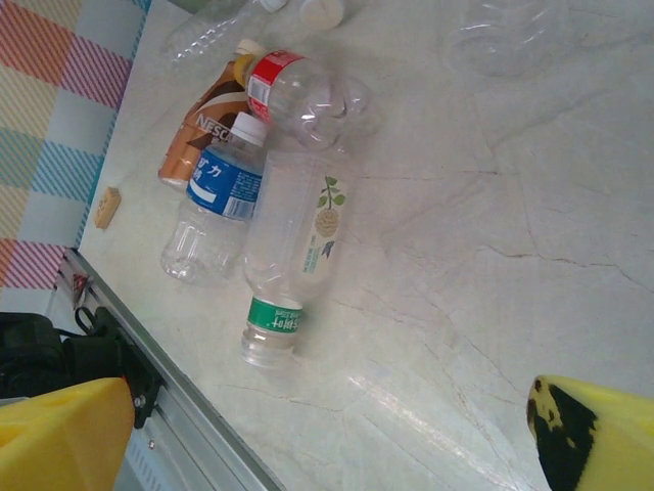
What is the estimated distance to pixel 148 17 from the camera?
633 millimetres

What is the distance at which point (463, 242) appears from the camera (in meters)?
0.255

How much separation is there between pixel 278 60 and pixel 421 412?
275 mm

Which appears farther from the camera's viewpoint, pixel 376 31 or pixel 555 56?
pixel 376 31

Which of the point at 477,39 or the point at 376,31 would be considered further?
the point at 376,31

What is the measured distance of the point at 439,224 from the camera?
0.268 m

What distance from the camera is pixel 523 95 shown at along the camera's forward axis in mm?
244

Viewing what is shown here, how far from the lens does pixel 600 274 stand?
0.207 metres

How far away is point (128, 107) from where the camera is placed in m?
0.632

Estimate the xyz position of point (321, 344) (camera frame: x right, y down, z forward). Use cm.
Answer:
(-0.1, 7.7, 31.7)

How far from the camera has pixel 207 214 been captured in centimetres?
35.2

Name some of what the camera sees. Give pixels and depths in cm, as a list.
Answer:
- metal rail [182,407]: 42.2 cm

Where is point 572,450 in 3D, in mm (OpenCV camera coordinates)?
(49, 40, 77)

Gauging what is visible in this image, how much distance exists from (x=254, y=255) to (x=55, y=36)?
1.905 ft

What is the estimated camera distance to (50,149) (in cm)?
65.5

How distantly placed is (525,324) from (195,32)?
1.393 feet

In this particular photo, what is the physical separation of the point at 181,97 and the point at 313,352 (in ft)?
1.271

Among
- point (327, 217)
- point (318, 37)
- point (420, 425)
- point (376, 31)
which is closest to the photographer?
point (420, 425)
